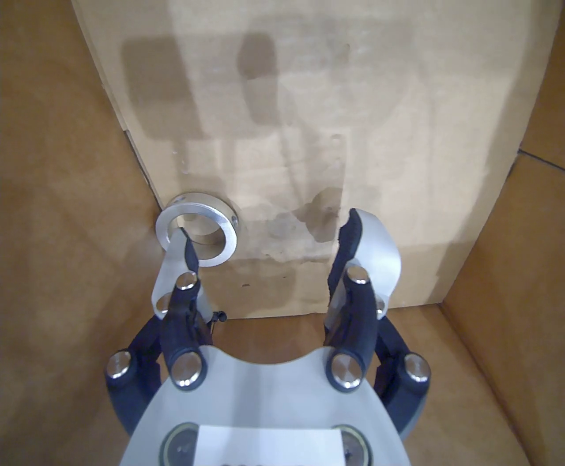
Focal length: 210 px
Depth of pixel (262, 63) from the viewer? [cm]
8.9 centimeters.

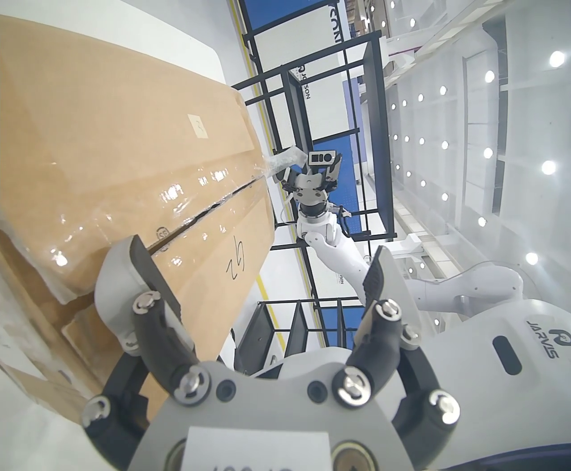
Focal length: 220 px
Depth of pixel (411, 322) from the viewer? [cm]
8.4 centimeters.

